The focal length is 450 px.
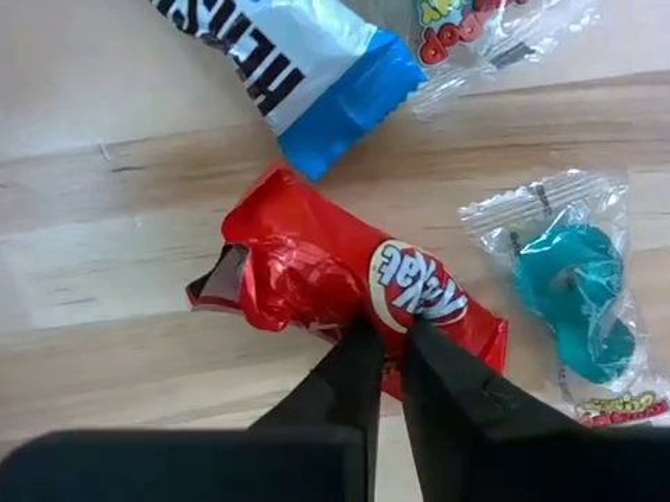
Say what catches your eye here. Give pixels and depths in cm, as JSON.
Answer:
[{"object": "teal candy", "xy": [575, 285], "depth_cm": 10.7}]

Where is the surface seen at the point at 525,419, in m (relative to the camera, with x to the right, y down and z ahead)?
(0.025, 0.022, 0.059)

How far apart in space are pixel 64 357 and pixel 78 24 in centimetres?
8.4

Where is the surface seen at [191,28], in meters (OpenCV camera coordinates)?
(-0.026, -0.041, 0.083)

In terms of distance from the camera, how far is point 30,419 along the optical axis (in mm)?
132

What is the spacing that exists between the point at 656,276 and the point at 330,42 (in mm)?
102

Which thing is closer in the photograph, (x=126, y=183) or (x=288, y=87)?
(x=288, y=87)

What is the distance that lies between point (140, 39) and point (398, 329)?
0.264 ft

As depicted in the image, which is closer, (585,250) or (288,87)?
(288,87)

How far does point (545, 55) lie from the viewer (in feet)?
0.309

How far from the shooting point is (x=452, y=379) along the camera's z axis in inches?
2.80

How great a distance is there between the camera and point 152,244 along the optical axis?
11.1cm

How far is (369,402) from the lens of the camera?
67mm

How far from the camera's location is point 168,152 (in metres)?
0.102

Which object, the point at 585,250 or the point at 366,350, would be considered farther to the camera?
the point at 585,250

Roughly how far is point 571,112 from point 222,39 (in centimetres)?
7.5

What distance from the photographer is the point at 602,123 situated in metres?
0.100

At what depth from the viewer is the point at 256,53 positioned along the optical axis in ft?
0.263
